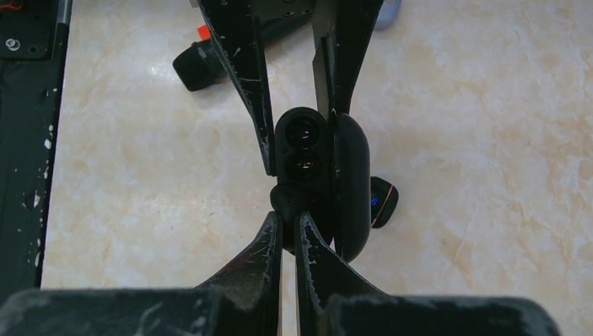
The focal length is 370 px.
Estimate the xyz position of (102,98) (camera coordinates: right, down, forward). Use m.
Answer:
(-0.222, -0.080, 0.419)

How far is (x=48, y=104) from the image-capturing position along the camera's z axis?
0.414m

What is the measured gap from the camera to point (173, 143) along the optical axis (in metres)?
0.414

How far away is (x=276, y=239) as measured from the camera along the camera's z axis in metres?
0.110

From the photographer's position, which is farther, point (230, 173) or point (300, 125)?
point (230, 173)

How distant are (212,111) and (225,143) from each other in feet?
0.132

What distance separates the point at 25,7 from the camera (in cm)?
42.2

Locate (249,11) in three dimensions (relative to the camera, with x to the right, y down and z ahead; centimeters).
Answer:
(-1.6, -5.3, 12.3)

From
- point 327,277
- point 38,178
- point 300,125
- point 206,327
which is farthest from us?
point 38,178

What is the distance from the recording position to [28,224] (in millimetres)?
393

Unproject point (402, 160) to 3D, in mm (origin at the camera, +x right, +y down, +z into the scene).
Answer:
(123, -8, 421)

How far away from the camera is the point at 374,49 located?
1.448ft

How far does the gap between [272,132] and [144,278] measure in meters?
0.306

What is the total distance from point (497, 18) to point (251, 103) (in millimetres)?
441

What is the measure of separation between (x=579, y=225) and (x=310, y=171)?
42.3 cm

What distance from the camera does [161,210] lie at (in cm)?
40.2

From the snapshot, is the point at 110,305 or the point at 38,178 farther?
the point at 38,178

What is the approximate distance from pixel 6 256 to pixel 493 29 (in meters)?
0.619

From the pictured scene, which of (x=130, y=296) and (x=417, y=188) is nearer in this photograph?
(x=130, y=296)

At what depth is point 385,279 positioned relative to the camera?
399 mm

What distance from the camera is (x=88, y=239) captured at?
1.292 feet

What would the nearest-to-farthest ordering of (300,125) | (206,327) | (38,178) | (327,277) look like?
(206,327)
(327,277)
(300,125)
(38,178)

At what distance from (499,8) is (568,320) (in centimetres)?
38.1
